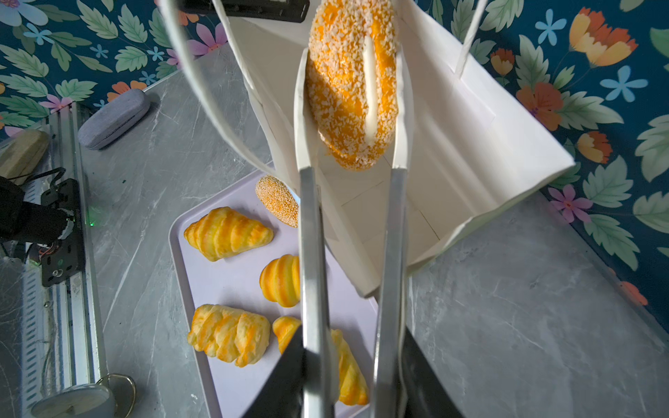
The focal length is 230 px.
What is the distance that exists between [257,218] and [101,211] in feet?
1.113

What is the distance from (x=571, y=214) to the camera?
350 mm

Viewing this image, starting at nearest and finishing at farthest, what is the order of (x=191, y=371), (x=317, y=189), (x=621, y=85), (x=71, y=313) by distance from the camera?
(x=317, y=189)
(x=621, y=85)
(x=191, y=371)
(x=71, y=313)

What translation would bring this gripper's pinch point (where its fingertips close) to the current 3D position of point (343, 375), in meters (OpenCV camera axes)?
(-0.007, 0.151, 0.196)

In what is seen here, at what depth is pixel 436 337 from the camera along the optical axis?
323 millimetres

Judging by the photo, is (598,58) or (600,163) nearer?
(598,58)

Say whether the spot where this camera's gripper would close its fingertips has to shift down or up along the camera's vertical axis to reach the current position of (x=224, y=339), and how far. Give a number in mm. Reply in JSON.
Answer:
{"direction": "down", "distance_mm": 123}

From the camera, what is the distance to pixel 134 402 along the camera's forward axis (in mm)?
350

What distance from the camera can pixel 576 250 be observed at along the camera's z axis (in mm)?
332

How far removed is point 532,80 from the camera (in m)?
0.312

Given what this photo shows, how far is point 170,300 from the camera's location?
1.287 ft

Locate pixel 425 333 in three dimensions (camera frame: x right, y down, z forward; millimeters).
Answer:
(104, 172, 326)

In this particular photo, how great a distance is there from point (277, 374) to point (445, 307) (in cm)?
32.3

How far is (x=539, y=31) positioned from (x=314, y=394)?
0.397m

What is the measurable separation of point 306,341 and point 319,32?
141mm

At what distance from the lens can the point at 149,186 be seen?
471 mm

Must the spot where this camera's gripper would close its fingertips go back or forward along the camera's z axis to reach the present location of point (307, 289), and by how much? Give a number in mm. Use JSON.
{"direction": "back", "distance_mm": 17}

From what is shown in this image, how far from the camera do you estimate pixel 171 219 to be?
44.0 centimetres

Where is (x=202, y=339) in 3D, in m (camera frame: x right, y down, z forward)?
(-0.201, 0.176, 0.318)

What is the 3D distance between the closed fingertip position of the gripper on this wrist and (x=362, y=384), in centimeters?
26.3

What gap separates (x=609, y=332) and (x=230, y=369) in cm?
51.4

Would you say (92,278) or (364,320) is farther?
(92,278)

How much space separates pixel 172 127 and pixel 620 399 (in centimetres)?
83.4

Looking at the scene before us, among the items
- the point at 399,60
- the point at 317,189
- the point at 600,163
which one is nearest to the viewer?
the point at 317,189

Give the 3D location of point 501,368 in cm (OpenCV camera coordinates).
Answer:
(19.4, 20.2, 30.2)

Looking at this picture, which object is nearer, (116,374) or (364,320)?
(364,320)

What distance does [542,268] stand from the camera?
33.1 centimetres
